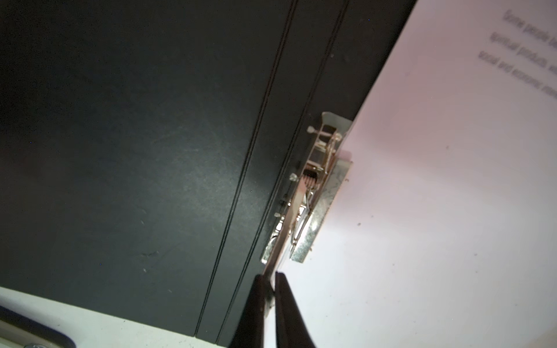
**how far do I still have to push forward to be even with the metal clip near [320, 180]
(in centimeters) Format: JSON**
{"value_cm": 2.7}

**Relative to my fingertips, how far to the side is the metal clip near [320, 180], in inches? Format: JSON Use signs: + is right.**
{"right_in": 1.1}

